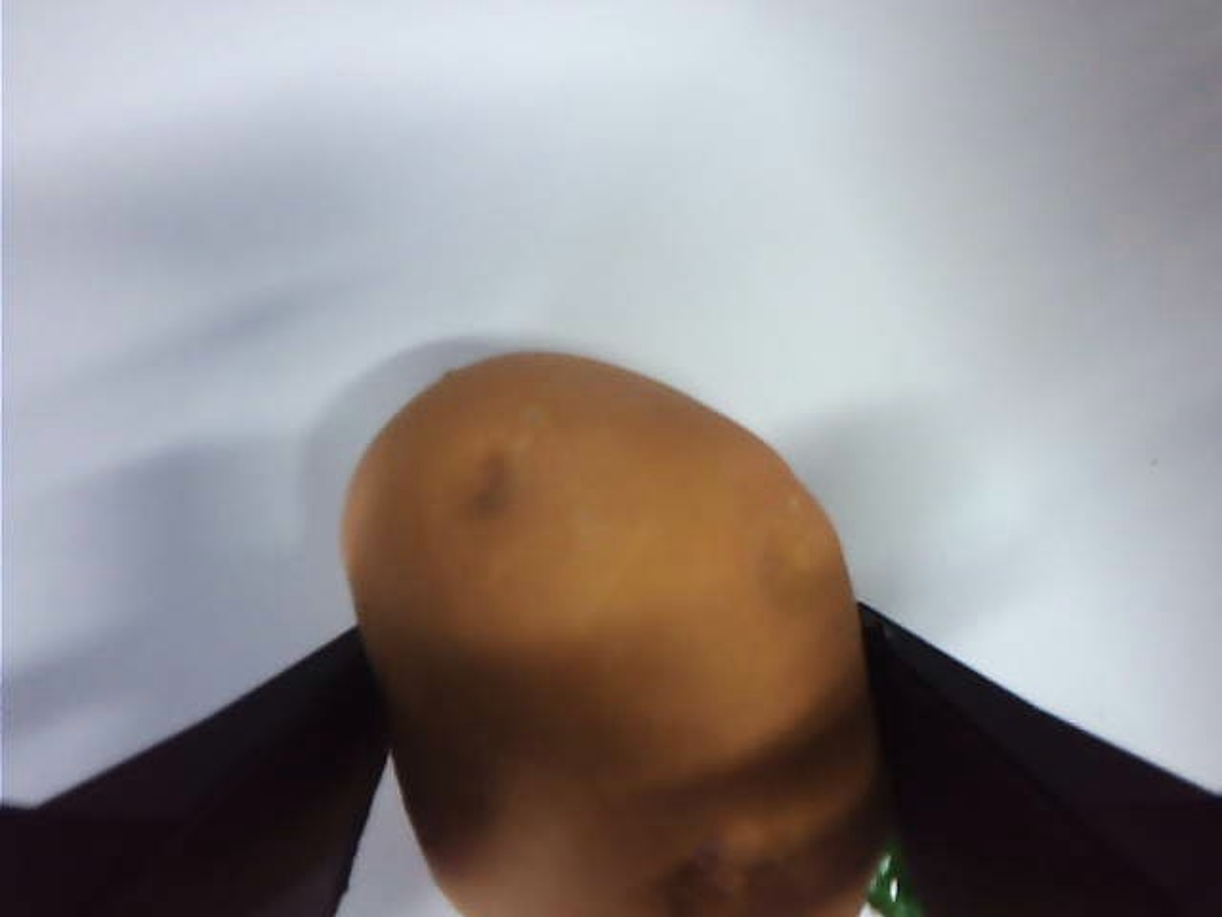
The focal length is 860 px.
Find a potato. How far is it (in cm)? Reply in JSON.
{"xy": [604, 593], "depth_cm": 10.1}
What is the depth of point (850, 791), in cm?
10.7
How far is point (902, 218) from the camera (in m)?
0.16
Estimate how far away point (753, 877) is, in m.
0.10
